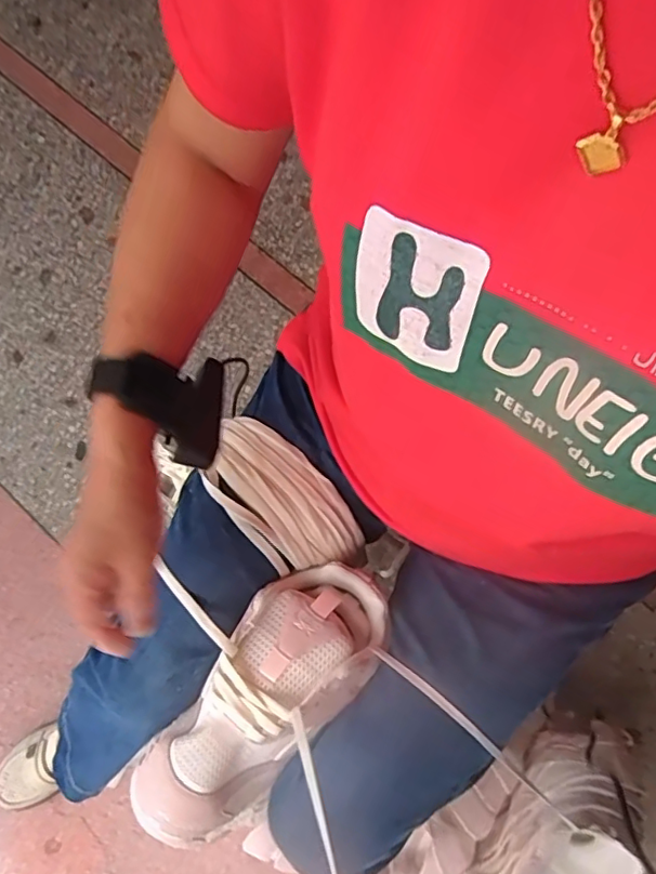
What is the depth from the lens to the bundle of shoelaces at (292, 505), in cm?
49.0
